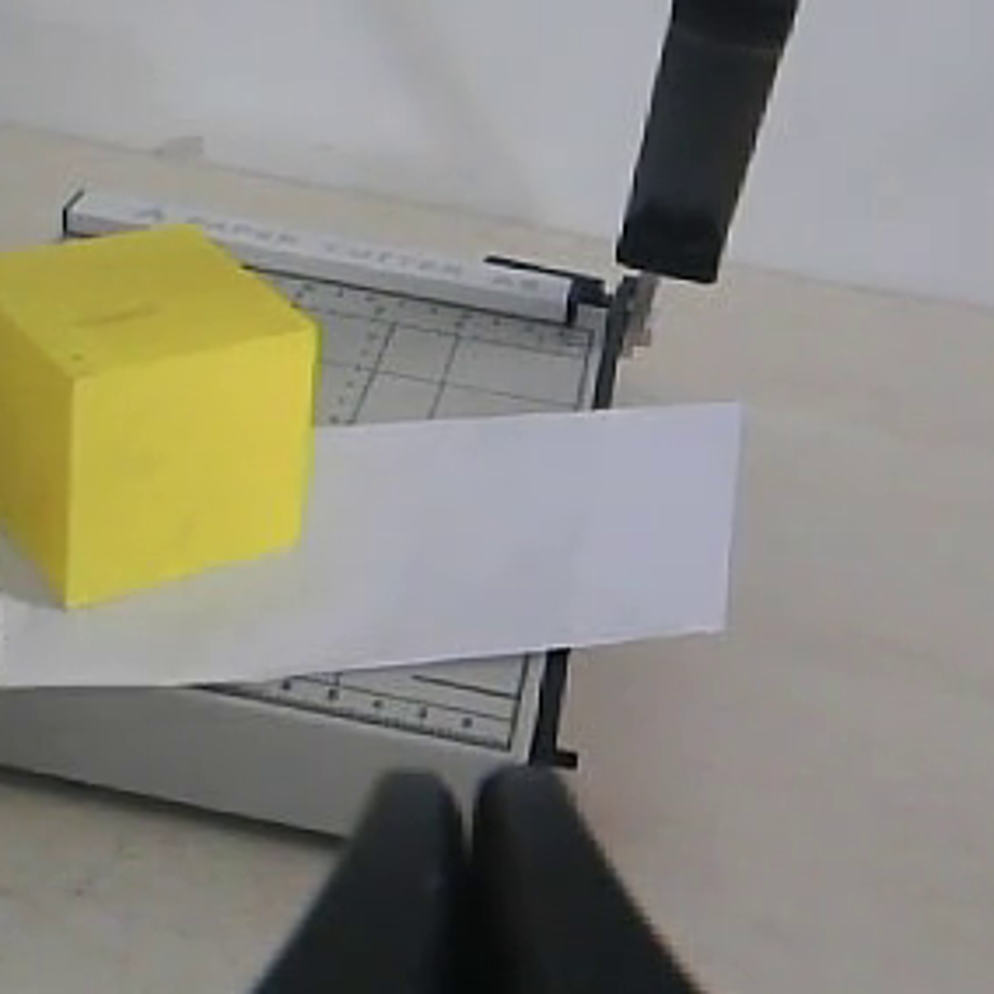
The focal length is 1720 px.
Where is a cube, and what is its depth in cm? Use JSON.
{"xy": [138, 372], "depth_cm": 36.2}
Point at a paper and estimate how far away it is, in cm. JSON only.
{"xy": [470, 537], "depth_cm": 42.7}
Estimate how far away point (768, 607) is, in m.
0.485
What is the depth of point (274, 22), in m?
0.672
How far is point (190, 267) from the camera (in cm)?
40.6
